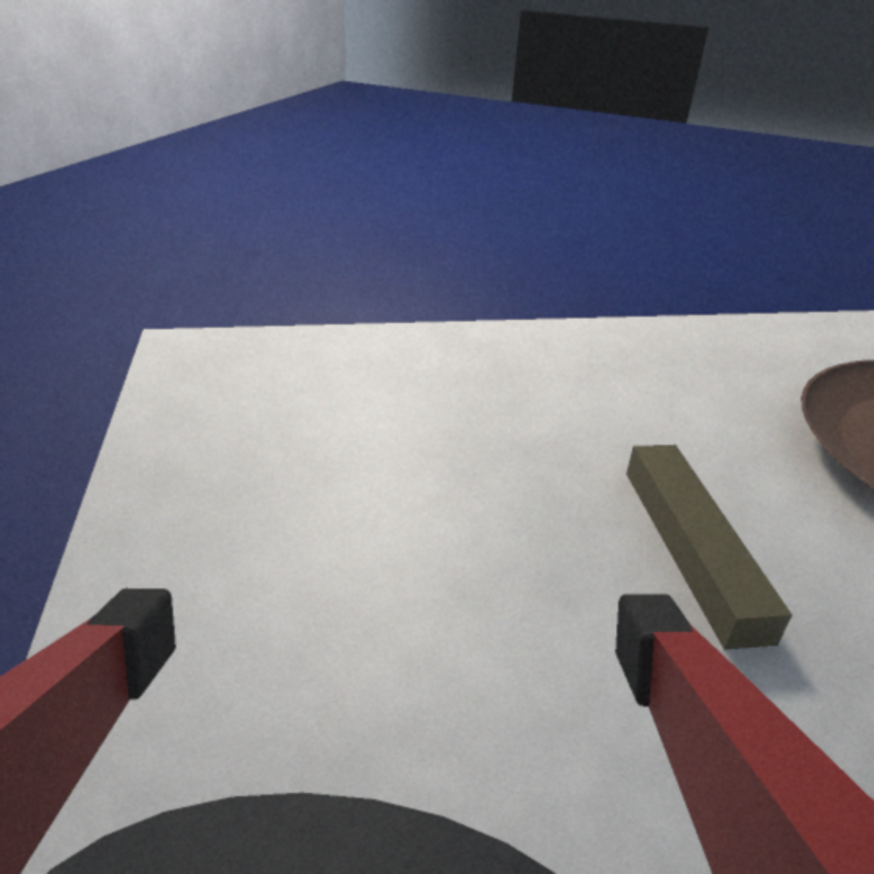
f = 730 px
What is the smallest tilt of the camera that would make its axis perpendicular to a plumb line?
roughly 35 deg
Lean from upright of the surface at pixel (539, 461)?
roughly 90 deg
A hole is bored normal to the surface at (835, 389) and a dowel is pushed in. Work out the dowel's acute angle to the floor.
roughly 64 deg
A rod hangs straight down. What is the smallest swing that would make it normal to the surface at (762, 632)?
roughly 90 deg
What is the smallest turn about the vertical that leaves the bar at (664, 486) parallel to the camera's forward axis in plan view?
roughly 10 deg
